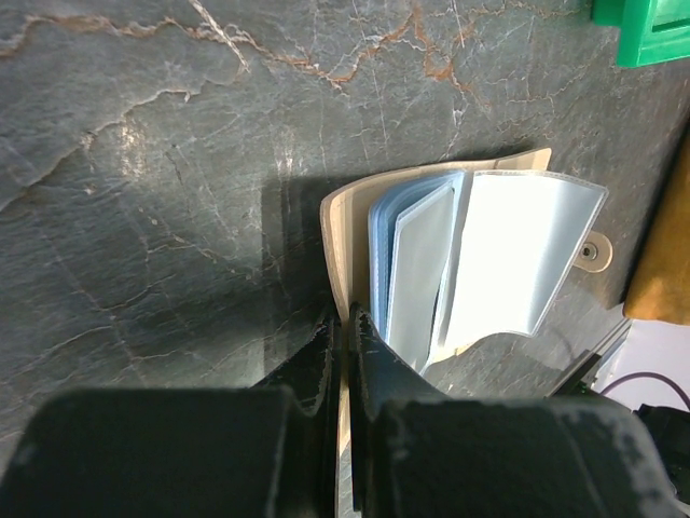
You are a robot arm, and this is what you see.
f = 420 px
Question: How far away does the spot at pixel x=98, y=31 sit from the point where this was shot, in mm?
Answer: 78 millimetres.

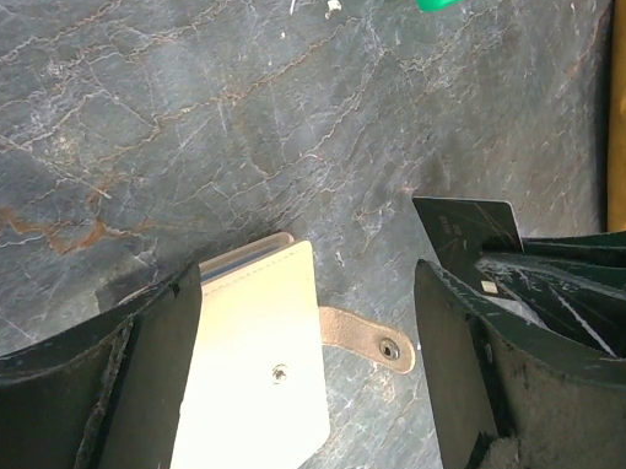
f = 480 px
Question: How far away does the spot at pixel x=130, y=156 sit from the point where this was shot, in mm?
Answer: 155 millimetres.

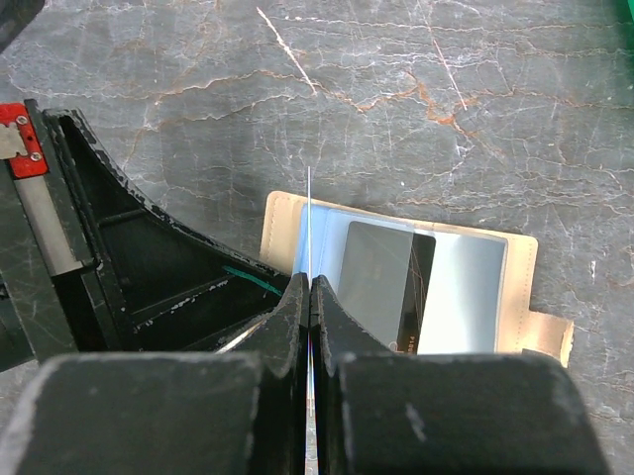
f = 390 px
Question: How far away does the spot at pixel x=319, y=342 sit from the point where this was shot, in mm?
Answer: 87 millimetres.

